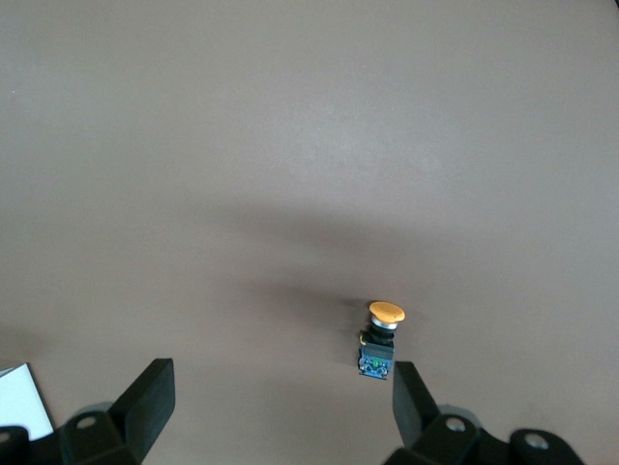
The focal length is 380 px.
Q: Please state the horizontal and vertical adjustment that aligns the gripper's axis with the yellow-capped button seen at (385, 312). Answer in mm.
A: 93 mm to the right, 54 mm down
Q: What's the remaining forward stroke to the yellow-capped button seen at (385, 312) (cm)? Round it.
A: 24 cm
